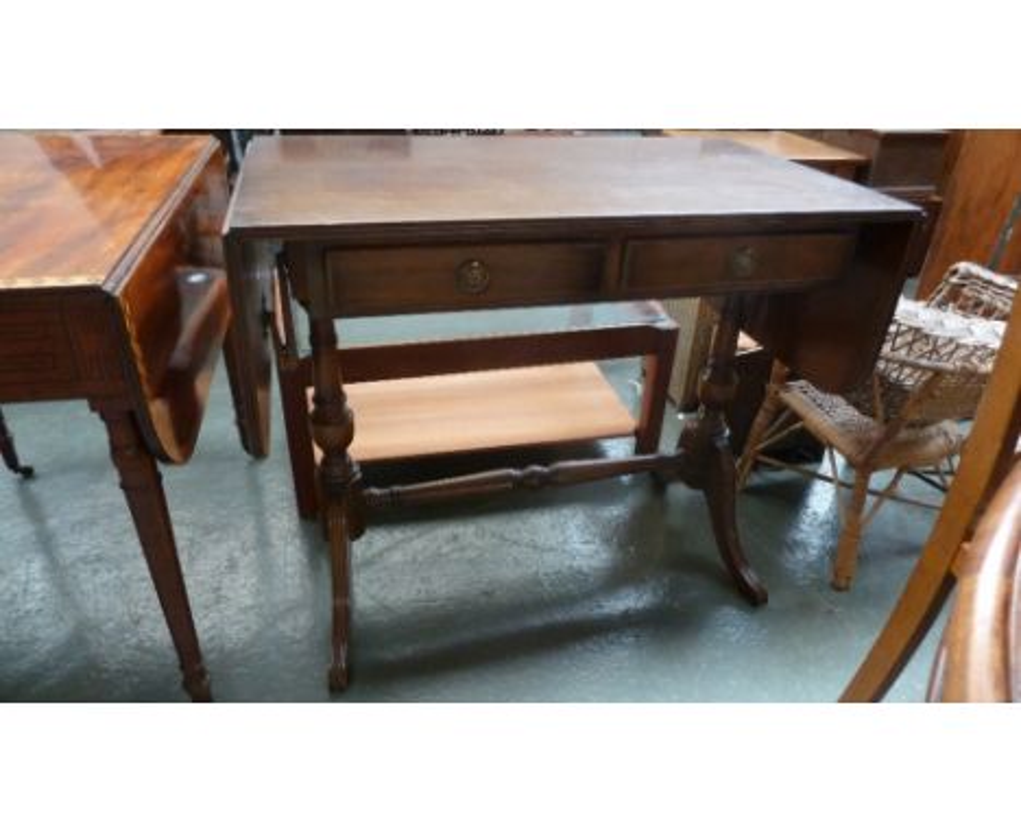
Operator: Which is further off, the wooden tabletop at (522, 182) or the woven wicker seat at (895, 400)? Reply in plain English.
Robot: Of the wooden tabletop at (522, 182) and the woven wicker seat at (895, 400), the one with the larger depth is the woven wicker seat.
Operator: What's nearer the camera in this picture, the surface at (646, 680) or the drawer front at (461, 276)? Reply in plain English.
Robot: Checking the surface at (646, 680) against the drawer front at (461, 276), the one with less depth is the drawer front at (461, 276).
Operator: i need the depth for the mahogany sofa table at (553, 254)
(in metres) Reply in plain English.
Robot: Measured from the camera, the mahogany sofa table at (553, 254) is 1.26 meters away.
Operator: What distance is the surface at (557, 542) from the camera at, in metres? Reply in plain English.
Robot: Seen from the camera, the surface at (557, 542) lies at a depth of 1.92 meters.
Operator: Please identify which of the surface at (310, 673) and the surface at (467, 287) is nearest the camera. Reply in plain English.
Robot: In the comparison between the surface at (310, 673) and the surface at (467, 287), the closer to the camera is the surface at (467, 287).
